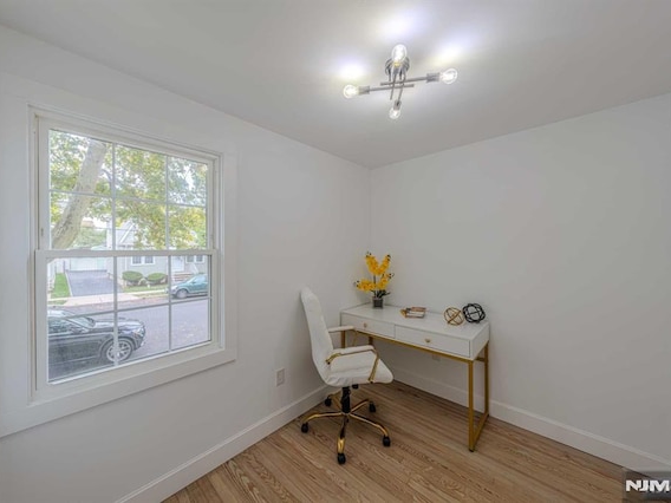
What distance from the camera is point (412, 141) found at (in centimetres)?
241

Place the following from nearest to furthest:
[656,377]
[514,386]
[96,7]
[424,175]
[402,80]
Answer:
1. [96,7]
2. [402,80]
3. [656,377]
4. [514,386]
5. [424,175]

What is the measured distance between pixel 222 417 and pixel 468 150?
2.88 meters

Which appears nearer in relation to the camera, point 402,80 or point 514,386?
point 402,80

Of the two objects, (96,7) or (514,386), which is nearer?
(96,7)

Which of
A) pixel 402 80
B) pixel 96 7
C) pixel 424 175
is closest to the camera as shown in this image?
pixel 96 7

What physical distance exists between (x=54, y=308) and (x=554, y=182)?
3.20m

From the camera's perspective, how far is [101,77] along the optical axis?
51.8 inches

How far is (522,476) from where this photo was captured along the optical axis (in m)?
1.78

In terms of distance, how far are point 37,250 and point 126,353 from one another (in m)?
0.68

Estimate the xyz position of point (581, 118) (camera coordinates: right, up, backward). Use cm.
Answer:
(170, 93, -203)

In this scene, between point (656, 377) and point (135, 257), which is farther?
point (656, 377)

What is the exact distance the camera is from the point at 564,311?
6.93ft

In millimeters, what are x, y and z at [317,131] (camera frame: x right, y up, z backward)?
(-158, 950, -2168)

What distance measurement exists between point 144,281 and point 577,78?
266 cm

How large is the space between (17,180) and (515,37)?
222cm

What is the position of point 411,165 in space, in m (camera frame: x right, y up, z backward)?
(0.76, 0.88, -2.86)

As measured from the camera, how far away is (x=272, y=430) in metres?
2.10

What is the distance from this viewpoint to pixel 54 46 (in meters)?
1.18

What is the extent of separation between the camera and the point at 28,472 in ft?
3.67

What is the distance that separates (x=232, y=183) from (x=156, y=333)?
1.07 meters

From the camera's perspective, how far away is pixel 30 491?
1.12 metres

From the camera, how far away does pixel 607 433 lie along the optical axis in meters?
1.96
